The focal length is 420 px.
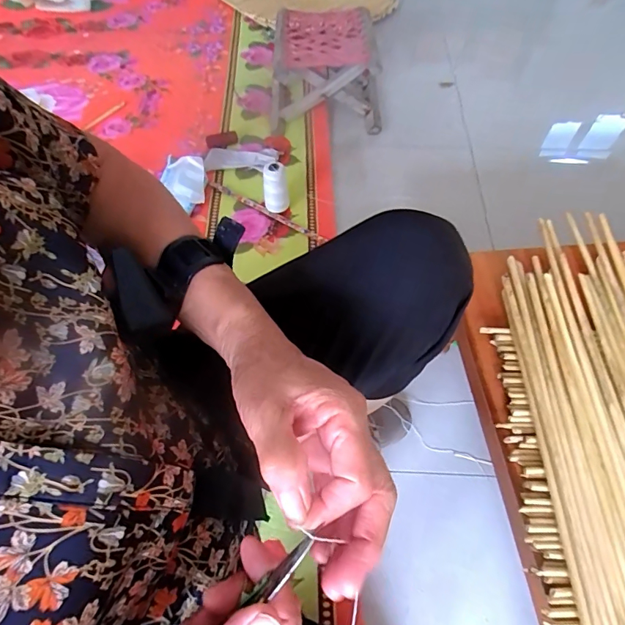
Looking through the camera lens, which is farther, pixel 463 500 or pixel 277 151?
pixel 277 151

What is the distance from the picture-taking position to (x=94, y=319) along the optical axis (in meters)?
0.232

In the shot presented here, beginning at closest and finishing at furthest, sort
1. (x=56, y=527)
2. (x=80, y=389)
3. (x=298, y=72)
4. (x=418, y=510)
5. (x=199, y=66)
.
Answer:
(x=56, y=527)
(x=80, y=389)
(x=418, y=510)
(x=298, y=72)
(x=199, y=66)

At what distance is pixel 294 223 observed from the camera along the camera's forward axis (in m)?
0.919

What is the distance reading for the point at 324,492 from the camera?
0.743 feet

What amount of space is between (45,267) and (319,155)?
87.3 centimetres

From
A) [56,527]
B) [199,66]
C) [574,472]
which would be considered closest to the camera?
[56,527]

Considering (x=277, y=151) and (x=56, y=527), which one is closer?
(x=56, y=527)

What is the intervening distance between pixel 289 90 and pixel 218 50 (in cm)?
31.3

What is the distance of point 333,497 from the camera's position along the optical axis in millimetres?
223

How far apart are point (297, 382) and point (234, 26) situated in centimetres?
138.5

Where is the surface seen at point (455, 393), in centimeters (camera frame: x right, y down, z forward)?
(24.9, 14.2, 73.6)

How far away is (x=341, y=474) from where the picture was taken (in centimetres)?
22.7

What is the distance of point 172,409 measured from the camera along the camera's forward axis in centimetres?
28.7

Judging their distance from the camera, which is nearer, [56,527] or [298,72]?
[56,527]

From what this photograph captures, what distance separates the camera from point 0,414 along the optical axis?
0.199 m

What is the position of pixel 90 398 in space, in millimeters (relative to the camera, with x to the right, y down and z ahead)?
(-115, 44, 218)

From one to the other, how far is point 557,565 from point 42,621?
0.430 metres

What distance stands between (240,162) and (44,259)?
0.847 metres

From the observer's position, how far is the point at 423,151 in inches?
41.20

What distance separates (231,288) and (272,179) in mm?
609

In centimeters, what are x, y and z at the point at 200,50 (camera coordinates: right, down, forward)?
(-32.0, -74.8, 120.7)

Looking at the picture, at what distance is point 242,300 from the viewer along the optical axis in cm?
29.7
